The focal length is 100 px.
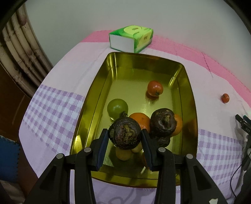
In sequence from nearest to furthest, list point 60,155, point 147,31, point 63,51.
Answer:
1. point 60,155
2. point 147,31
3. point 63,51

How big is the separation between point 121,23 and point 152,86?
401 millimetres

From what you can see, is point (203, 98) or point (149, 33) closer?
point (203, 98)

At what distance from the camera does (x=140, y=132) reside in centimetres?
10.7

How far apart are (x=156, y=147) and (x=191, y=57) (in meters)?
0.37

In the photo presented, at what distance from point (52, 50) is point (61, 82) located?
721 millimetres

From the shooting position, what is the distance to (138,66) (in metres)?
0.22

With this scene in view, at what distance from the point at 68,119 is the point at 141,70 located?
20.3 cm

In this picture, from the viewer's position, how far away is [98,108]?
7.15 inches

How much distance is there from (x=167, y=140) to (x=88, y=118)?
0.13 m

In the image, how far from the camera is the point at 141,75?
219mm

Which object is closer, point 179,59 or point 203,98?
point 203,98

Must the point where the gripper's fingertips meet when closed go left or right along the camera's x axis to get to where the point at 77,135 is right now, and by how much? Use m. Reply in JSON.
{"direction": "left", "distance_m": 0.067}

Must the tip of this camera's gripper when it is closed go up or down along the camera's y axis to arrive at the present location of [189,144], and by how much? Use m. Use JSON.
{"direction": "down", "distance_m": 0.027}

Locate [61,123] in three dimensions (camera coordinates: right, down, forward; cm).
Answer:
(-13.3, 3.5, 17.0)

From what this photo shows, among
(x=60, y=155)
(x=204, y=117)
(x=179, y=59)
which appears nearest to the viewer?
(x=60, y=155)

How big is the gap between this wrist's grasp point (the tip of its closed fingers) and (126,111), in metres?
0.04

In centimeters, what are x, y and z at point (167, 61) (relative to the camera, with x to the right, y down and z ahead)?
(9.5, -10.2, 18.6)

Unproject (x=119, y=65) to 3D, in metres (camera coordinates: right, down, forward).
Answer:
(-0.013, -0.103, 0.224)

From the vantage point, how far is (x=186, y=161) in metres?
0.06

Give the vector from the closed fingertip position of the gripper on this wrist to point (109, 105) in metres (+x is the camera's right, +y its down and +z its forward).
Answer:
(-0.024, -0.037, 0.021)

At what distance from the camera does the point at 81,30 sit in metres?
0.40

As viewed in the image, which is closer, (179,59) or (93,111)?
(93,111)

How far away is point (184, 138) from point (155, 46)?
1.040 feet

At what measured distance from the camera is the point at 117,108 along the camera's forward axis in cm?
14.7

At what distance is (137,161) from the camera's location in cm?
14.0

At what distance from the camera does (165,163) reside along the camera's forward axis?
57 mm
